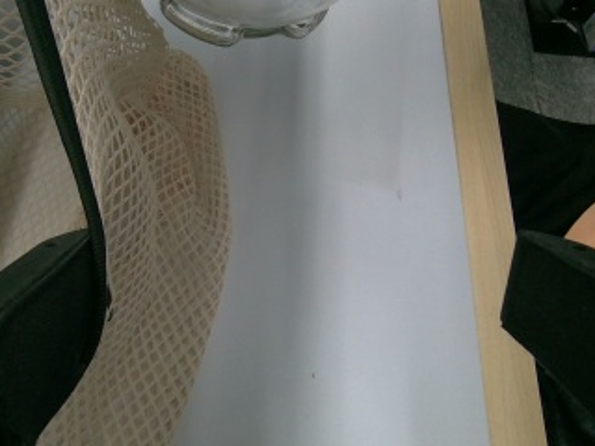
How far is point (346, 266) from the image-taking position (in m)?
0.224

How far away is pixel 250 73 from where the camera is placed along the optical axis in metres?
0.265

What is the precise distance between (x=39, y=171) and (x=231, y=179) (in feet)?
0.363

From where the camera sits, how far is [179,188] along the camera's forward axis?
8.76 inches

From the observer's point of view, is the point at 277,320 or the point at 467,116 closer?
the point at 277,320

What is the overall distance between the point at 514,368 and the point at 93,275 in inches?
8.27

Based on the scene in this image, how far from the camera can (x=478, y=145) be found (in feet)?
0.846

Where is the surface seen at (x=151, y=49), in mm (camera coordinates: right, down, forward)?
(-82, -98, 220)

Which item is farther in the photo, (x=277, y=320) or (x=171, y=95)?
(x=171, y=95)

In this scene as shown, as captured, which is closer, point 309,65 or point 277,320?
point 277,320

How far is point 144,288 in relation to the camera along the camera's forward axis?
0.656ft

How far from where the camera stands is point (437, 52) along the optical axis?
28.3 centimetres

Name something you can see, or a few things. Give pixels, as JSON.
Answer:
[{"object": "beige mesh bag", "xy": [162, 214]}]

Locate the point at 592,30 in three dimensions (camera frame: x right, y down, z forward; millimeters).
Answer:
(696, -457, 1002)

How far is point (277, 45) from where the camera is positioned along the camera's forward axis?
0.903ft

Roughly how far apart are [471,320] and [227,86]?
0.201 metres

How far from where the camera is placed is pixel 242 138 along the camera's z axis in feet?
0.812

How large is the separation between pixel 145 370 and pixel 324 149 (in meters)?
0.158
